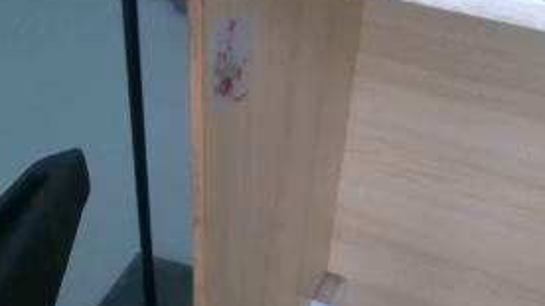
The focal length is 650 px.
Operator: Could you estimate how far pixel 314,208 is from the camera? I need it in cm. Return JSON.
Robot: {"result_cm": 95.7}
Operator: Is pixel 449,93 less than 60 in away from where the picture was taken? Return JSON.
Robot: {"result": true}
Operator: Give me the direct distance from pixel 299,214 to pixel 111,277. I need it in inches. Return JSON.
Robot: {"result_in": 28.4}
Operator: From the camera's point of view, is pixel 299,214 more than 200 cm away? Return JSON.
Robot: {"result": false}
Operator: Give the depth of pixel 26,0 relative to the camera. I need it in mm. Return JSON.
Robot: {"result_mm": 2590}
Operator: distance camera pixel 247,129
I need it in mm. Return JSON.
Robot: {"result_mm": 668}
